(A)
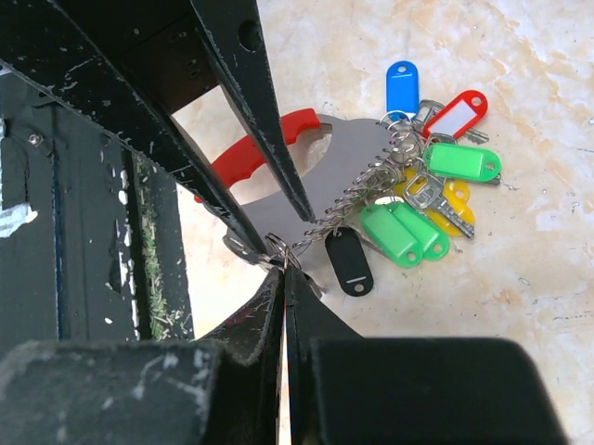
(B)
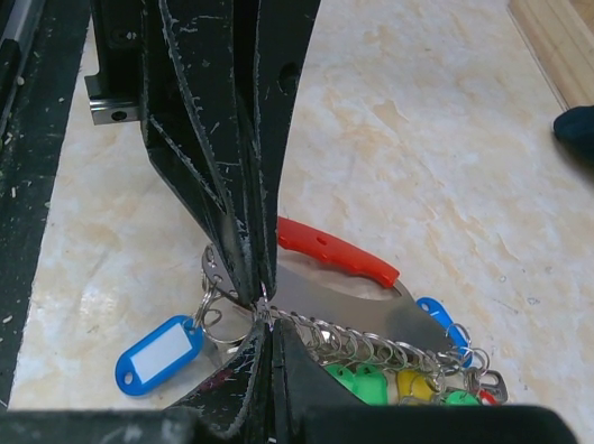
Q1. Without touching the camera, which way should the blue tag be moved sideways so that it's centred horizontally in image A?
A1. Left

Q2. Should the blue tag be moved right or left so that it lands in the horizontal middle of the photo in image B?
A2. Right

